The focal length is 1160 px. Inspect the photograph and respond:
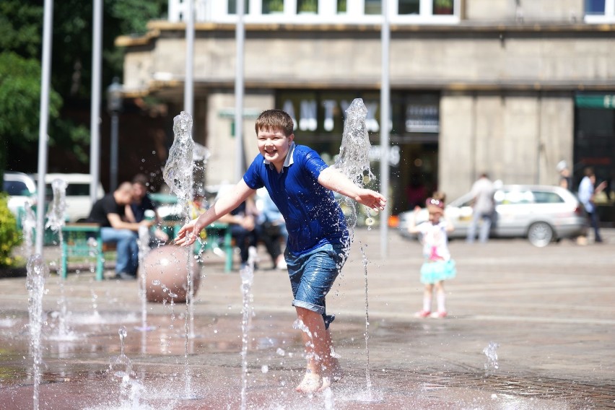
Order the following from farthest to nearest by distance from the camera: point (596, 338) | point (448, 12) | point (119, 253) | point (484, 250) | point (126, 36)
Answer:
point (126, 36) → point (448, 12) → point (484, 250) → point (119, 253) → point (596, 338)

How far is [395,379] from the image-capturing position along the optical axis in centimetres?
777

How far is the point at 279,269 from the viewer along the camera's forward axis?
18.8m

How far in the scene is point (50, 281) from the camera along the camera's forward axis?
16.2 metres

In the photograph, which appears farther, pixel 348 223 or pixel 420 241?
pixel 420 241

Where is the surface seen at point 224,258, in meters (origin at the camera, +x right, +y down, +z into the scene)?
(-1.57, 1.01, 21.95)

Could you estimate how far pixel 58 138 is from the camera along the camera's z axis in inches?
1694

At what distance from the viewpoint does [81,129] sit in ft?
146

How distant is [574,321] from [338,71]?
21.0m

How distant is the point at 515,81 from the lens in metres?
31.6

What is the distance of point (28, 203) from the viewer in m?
16.4

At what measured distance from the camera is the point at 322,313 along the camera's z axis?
7.07 meters

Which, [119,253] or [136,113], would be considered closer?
[119,253]

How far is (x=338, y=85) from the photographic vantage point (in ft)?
105

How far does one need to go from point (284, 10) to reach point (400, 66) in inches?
144

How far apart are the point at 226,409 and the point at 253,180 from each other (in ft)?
4.91

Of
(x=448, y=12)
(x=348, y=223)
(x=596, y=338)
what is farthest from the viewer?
(x=448, y=12)

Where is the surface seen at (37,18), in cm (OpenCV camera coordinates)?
(-924, -640, 3959)

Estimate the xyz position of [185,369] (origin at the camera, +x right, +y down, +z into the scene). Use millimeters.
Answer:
(-827, 1121, 7852)

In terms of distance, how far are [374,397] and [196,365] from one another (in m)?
1.86

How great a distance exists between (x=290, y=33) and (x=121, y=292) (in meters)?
18.2

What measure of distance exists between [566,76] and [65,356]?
24.8 m

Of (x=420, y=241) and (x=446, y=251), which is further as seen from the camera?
(x=420, y=241)
